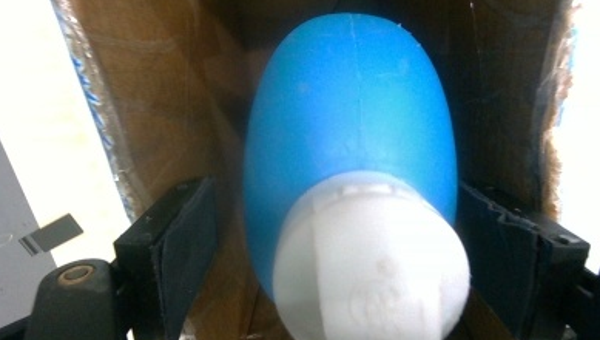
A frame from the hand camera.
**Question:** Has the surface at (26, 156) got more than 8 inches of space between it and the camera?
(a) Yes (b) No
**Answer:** (a) Yes

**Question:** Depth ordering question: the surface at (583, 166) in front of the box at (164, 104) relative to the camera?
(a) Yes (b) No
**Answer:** (b) No

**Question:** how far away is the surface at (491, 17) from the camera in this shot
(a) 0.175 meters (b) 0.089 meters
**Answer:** (b) 0.089 meters

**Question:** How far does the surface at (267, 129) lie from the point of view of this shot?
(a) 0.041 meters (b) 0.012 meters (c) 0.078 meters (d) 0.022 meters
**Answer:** (c) 0.078 meters

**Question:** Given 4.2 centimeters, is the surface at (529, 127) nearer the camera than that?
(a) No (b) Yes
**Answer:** (a) No

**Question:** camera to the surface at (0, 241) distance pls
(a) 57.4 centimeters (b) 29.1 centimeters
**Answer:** (b) 29.1 centimeters

